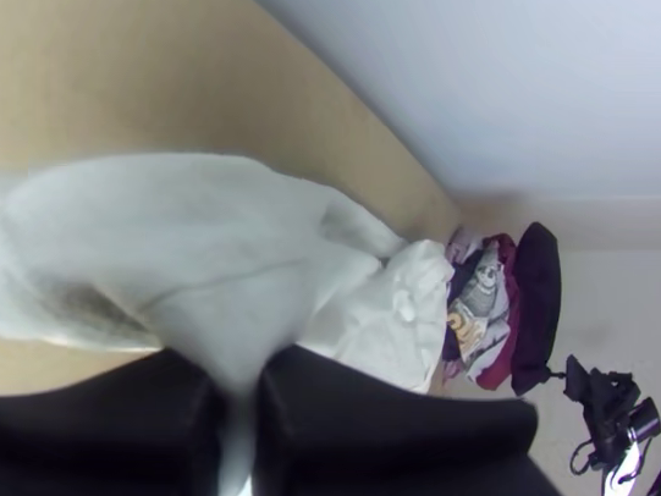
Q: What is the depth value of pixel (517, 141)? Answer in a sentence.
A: From the lens, pixel (517, 141) is about 77.9 cm away.
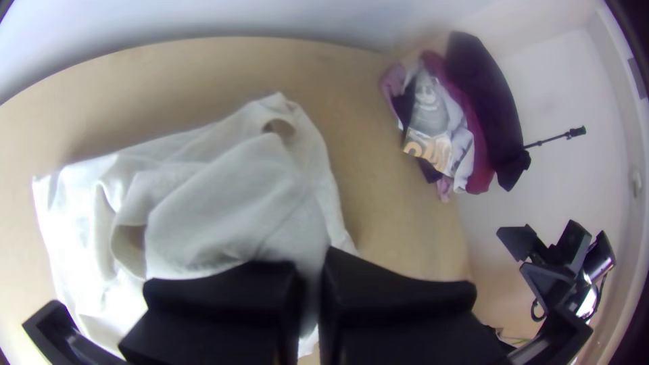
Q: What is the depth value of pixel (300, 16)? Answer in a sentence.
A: From the lens, pixel (300, 16) is about 39.6 cm away.
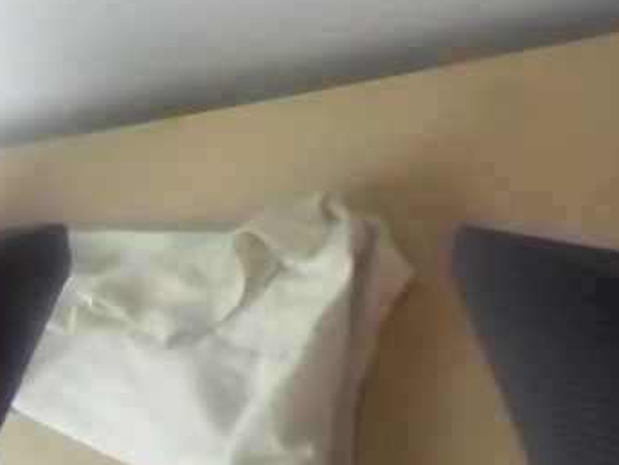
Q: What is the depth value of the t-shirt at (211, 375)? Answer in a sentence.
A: From the lens, the t-shirt at (211, 375) is about 41.3 cm away.
